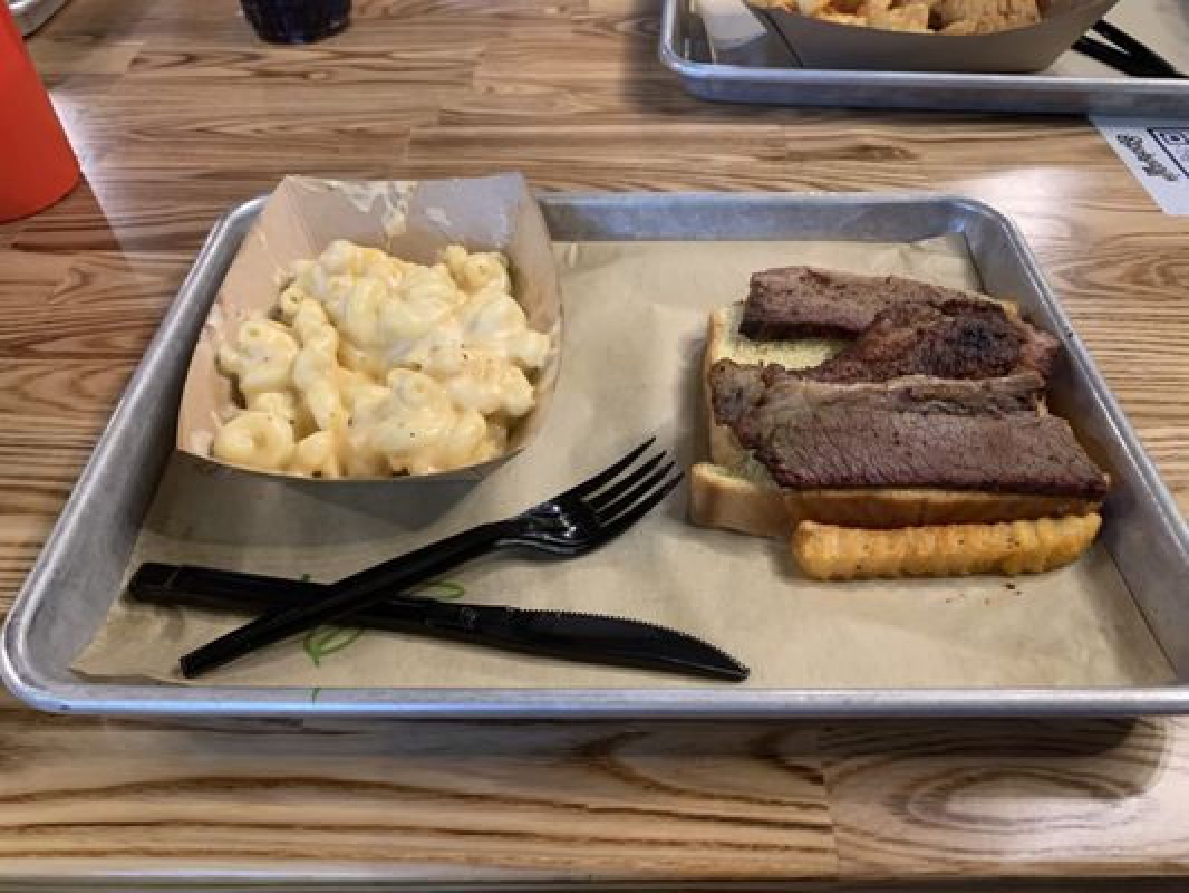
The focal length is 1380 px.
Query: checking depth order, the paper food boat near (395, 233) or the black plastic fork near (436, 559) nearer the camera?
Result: the black plastic fork
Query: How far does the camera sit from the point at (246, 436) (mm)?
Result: approx. 415 millimetres
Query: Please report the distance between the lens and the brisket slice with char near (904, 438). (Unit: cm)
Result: approx. 42.1 centimetres
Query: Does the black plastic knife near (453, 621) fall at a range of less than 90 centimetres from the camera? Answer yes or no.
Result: yes
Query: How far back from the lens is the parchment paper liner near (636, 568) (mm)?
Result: approx. 413 millimetres
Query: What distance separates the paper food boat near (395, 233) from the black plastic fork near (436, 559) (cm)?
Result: approx. 14.7 centimetres
